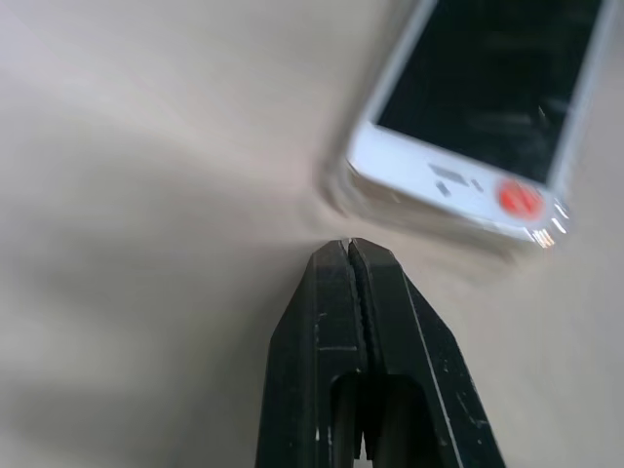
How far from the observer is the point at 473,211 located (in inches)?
3.77

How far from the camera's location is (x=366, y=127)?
0.103 meters

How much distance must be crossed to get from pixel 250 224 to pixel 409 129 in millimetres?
50

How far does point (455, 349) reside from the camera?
0.061 meters

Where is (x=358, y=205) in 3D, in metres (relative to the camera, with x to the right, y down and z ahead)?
(0.012, -0.008, 0.104)

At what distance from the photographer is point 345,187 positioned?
0.104 meters

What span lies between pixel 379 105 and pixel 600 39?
74mm

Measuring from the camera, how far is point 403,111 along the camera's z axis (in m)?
0.105

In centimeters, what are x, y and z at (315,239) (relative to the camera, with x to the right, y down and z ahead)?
(0.1, 0.1, 10.2)

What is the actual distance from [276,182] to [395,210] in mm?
33

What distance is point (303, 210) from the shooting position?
0.104 m

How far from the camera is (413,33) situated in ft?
0.379

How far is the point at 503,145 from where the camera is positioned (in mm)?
102

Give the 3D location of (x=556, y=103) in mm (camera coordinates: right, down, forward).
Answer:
(69, -37, 107)

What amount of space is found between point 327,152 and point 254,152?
0.020 meters

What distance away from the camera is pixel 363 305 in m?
0.068

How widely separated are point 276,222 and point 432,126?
50 millimetres

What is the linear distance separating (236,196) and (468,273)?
0.212ft
